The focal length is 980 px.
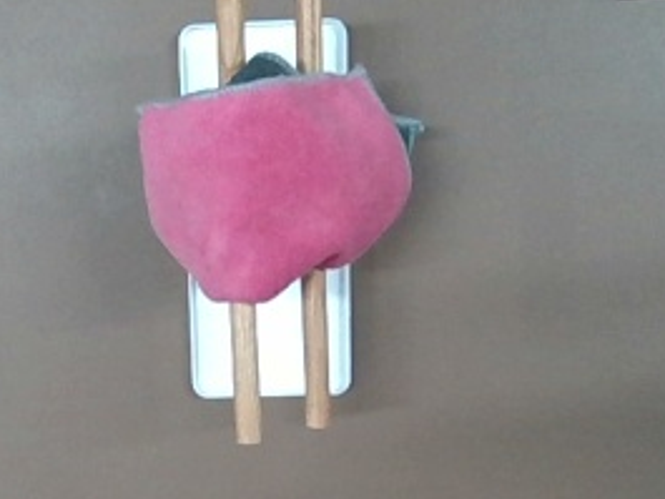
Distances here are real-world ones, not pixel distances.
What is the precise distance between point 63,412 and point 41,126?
0.191 metres

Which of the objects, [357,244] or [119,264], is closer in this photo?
[357,244]

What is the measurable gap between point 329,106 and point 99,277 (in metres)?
0.210

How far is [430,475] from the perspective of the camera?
66.6cm

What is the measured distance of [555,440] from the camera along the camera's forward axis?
2.198ft

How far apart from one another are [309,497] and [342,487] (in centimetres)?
2.4

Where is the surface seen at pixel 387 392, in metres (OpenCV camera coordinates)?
(0.036, 0.097, 0.660)

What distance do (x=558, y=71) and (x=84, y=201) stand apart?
31.5 cm

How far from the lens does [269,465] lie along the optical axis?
0.657m

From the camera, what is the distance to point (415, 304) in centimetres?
65.8

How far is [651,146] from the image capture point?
2.176 ft

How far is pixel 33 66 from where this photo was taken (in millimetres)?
631

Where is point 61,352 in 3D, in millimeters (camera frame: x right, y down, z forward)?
(-184, 69, 642)

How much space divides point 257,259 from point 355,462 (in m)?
0.215

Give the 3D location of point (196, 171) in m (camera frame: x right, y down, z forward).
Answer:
(-0.070, -0.039, 0.503)

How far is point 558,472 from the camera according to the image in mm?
671

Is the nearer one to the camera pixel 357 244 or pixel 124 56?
pixel 357 244

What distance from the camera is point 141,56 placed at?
0.636 meters

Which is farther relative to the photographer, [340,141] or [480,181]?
[480,181]

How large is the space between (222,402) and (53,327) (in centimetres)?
12.5

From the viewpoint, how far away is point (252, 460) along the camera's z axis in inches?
25.84
